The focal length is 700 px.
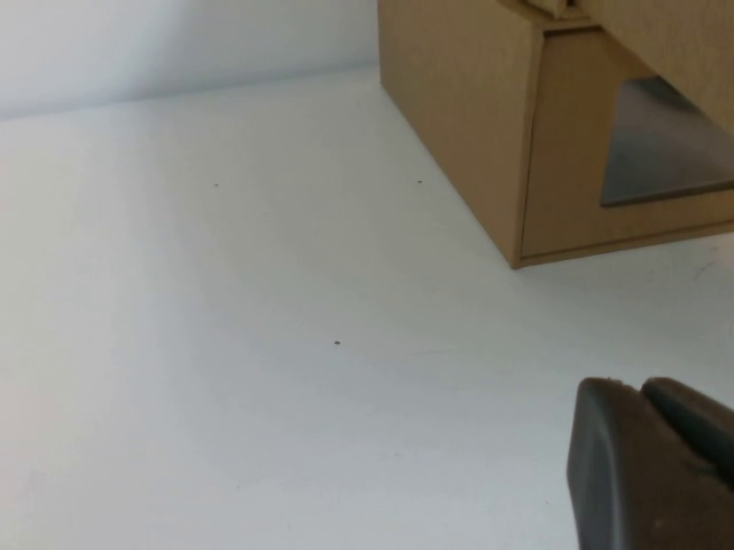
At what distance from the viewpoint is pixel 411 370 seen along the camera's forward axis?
0.36m

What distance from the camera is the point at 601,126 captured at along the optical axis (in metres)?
0.38

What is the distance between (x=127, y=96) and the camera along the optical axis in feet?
2.34

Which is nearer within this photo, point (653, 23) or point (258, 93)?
point (653, 23)

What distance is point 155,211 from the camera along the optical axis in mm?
524

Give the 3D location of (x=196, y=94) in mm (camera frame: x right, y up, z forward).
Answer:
(-180, 196, 732)

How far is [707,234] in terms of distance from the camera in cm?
43.9

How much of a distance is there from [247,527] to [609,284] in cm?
24.2

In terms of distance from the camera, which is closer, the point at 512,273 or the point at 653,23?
the point at 653,23

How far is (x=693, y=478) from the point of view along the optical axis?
0.09 m

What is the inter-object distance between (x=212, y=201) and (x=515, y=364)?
28.1 centimetres

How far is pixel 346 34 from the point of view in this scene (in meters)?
0.74

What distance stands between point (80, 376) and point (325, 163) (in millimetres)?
272

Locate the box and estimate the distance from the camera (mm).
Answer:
[470,103], 445 mm

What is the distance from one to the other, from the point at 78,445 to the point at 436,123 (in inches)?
13.29

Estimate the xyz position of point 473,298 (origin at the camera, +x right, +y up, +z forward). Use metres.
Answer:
(0.060, -0.010, 0.403)

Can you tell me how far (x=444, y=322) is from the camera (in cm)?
38.7

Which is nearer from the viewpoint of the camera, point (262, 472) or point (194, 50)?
point (262, 472)
